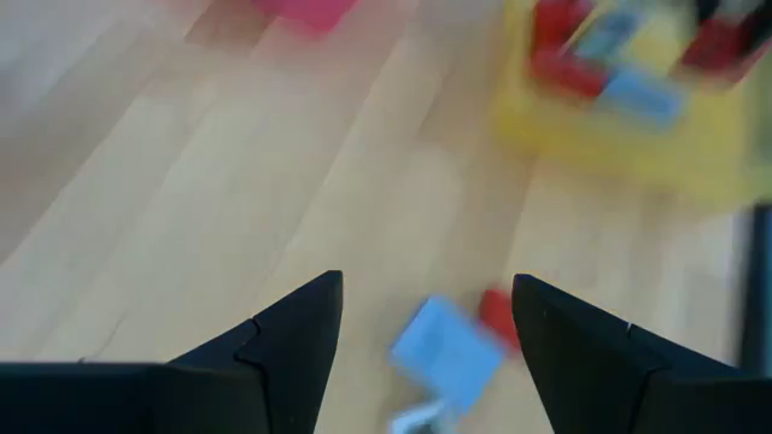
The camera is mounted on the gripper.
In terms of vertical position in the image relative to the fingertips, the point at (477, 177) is further up.
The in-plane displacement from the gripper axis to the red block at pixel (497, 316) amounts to 6 centimeters to the right and 10 centimeters down.
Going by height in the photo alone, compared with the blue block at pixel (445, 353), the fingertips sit higher.
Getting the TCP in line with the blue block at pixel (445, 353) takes 2 centimeters to the right and 10 centimeters down.
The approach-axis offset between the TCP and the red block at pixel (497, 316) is 13 centimeters.
